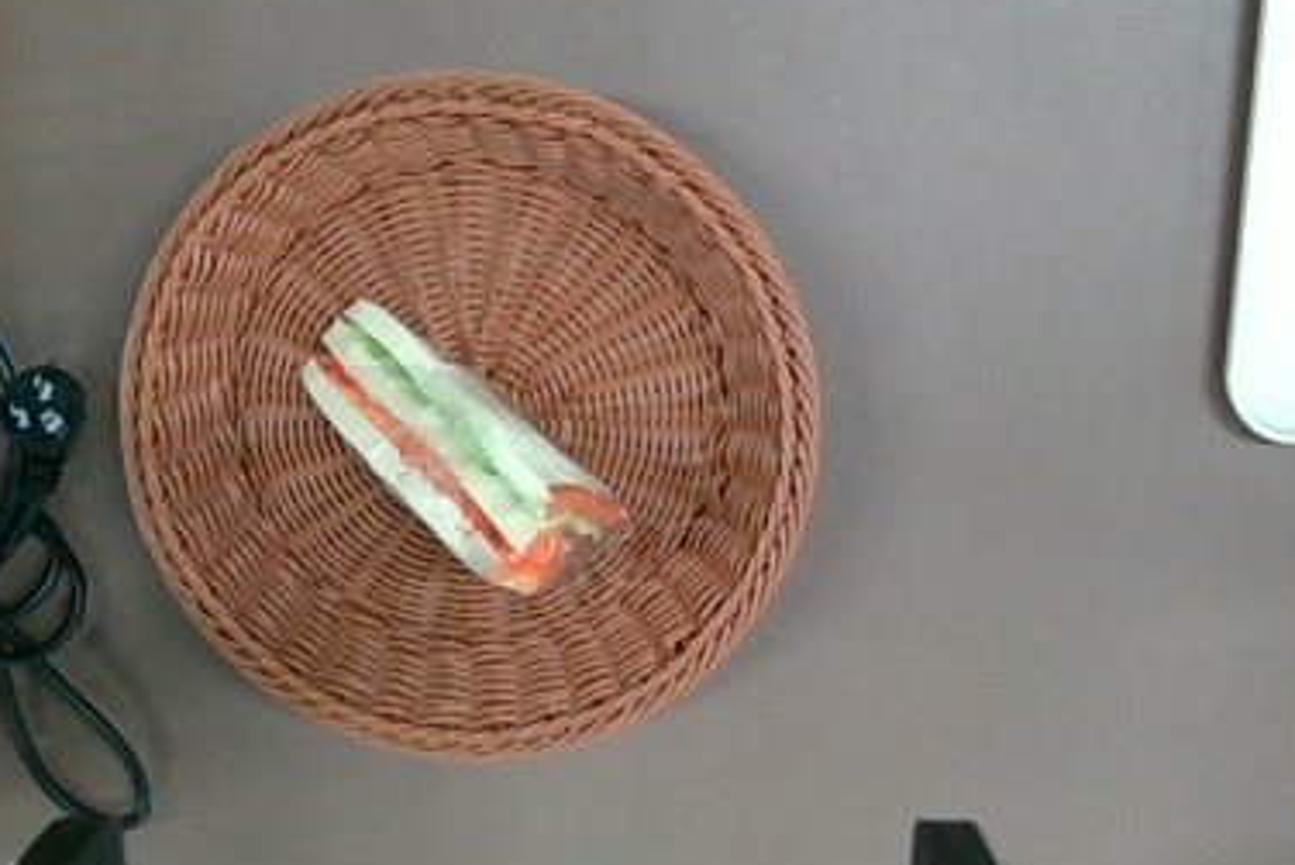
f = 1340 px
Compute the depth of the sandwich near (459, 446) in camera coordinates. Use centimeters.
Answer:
Approximately 52.0 cm.
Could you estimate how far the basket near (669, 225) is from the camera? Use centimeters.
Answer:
Around 56.9 cm.
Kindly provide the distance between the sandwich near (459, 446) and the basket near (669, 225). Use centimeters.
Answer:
Looks like 13.4 cm.
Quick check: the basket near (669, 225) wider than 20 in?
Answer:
no
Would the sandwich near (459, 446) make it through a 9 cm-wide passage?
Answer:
yes
